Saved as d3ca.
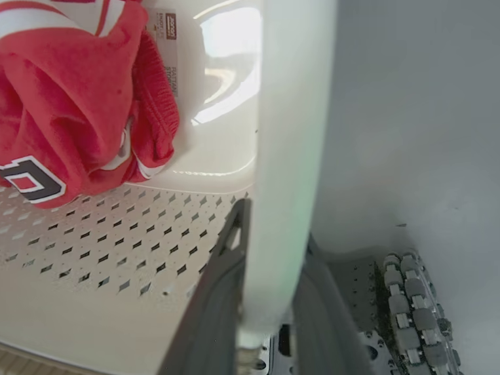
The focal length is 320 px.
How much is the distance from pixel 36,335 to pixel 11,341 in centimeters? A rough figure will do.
About 1 cm.
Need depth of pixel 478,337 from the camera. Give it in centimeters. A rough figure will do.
About 48 cm.
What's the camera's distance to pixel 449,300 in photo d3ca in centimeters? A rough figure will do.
About 48 cm.
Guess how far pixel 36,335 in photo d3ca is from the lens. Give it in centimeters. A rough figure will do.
About 15 cm.
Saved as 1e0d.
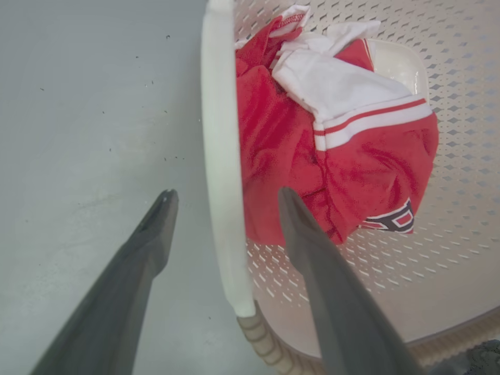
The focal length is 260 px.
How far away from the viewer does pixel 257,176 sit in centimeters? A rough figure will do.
About 20 cm.
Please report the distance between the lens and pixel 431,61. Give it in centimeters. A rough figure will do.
About 26 cm.
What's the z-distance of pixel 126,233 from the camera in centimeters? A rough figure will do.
About 22 cm.
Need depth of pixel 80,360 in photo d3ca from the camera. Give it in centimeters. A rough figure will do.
About 14 cm.
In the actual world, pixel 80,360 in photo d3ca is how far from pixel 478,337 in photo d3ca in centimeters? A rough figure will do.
About 57 cm.
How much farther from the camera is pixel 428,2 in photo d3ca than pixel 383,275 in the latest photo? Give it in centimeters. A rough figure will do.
12 cm.
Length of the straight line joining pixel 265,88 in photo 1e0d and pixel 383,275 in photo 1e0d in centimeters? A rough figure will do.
About 19 cm.
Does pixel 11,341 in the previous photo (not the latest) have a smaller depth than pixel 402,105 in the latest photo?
Yes.
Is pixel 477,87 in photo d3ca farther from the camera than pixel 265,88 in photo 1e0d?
Yes.
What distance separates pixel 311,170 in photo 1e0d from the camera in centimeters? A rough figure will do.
About 20 cm.
